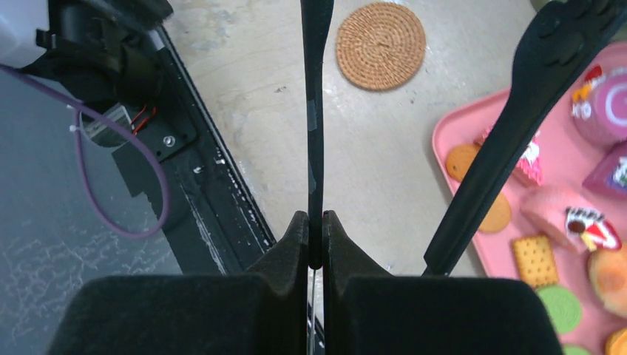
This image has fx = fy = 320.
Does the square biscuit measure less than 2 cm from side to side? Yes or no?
No.
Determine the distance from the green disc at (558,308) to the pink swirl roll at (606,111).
18.5 cm.
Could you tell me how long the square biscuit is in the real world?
4.9 cm.
